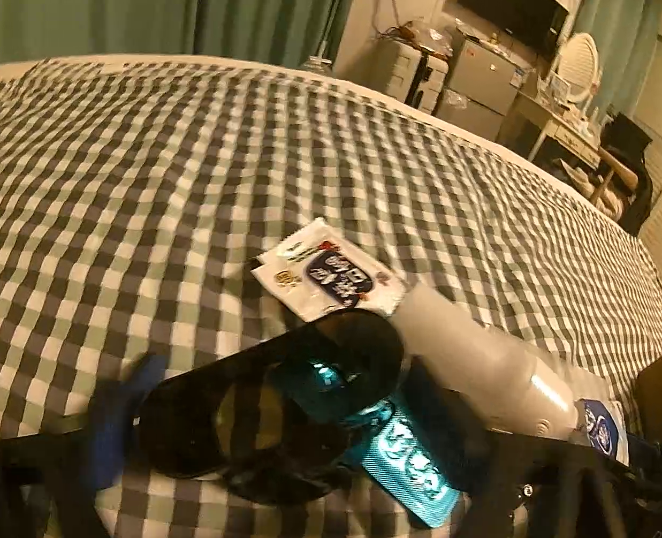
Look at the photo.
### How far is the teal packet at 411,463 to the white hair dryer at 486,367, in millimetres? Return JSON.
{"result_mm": 47}

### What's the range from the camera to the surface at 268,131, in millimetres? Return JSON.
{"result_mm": 237}

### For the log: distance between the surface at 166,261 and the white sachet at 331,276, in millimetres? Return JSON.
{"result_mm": 80}

